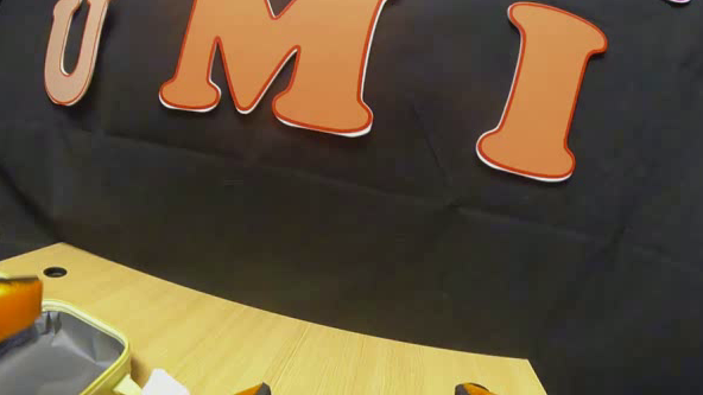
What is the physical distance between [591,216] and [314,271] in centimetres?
46.3

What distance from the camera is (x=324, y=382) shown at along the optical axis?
1.577 feet

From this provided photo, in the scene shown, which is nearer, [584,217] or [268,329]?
[584,217]

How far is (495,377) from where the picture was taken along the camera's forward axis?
540 mm

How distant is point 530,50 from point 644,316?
1.863 feet

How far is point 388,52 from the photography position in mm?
503

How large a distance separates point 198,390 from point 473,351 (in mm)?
470

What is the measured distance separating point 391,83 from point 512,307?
45.0cm

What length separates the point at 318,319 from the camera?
639mm

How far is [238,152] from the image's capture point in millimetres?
575

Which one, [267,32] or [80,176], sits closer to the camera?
[267,32]

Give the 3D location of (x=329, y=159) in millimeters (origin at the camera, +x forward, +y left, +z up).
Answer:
(555, 32, 64)

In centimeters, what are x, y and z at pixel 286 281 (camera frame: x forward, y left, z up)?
(62.7, 11.1, -16.2)

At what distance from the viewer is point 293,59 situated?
0.522 metres

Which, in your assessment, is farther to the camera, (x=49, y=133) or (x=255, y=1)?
(x=49, y=133)

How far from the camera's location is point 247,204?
596mm

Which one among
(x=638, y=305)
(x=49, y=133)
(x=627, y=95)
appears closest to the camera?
(x=627, y=95)

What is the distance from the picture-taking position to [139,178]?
24.28 inches

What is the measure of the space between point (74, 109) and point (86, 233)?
29.9 cm

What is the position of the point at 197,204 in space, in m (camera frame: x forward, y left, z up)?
(0.612, 0.262, -0.010)

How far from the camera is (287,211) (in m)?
0.589

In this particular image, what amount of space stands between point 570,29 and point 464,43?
6.87 inches

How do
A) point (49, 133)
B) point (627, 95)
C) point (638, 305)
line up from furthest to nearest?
point (49, 133), point (638, 305), point (627, 95)
